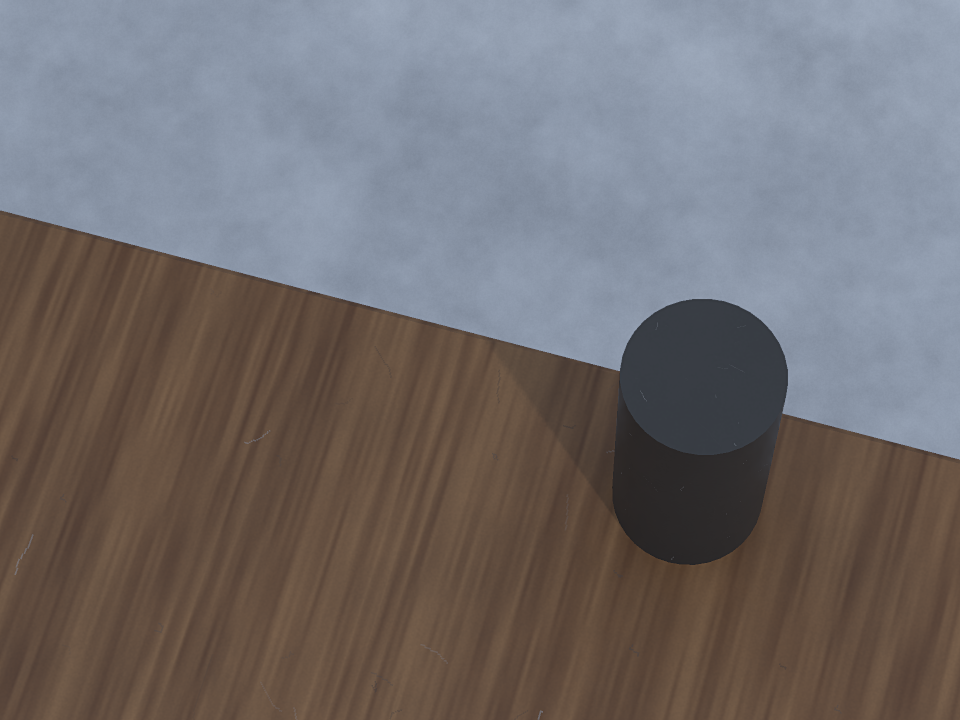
I need to know: is the spot at pixel (787, 334) nearer the camera than the cylinder at pixel (696, 429) is?
(A) No
(B) Yes
(A)

Distance of the spot at pixel (770, 384) from the lens?
(A) 27.3 inches
(B) 56.8 inches
(C) 6.3 inches
(D) 13.2 inches
(A)

Compare the spot at pixel (690, 484) with the spot at pixel (319, 89): which one is closer to the camera?
(A) the spot at pixel (319, 89)
(B) the spot at pixel (690, 484)
(B)

